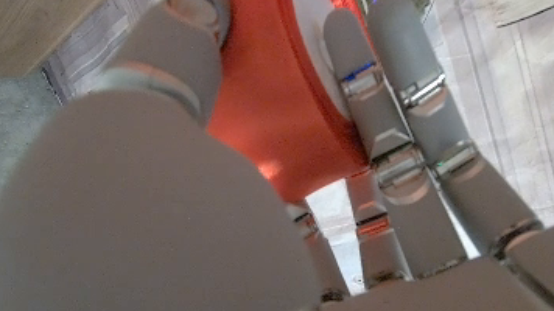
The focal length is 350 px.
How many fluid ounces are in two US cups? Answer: There are 16 US fluid ounces in two US cups.
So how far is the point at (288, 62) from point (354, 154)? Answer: 3.4 centimeters
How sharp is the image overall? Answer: The image is somewhat soft and grainy rather than crisp.
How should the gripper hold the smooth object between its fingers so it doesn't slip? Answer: With a firm, even grip
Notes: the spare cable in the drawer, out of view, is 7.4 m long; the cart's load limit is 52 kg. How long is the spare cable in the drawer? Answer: 7.4 m
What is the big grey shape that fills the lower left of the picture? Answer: It is part of the robot's own grey hand, seen close to the camera.
